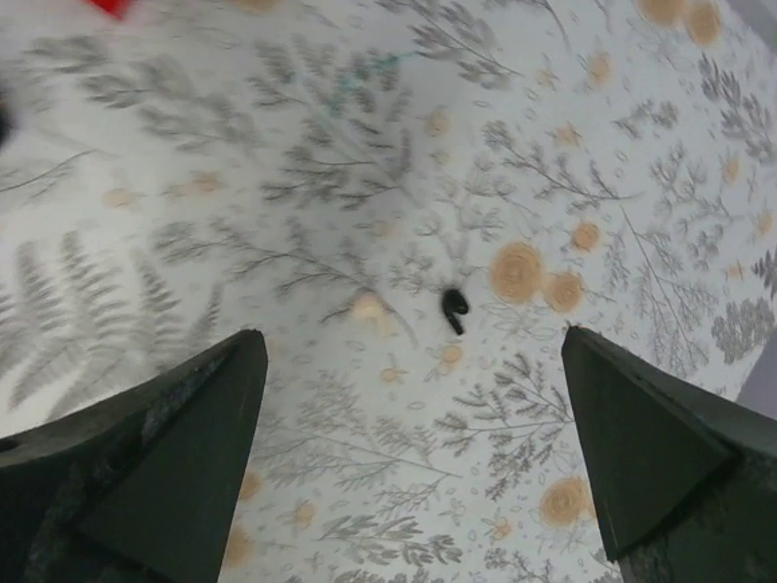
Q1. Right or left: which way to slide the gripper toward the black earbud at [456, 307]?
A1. right

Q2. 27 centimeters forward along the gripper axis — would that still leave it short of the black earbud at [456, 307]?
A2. nope

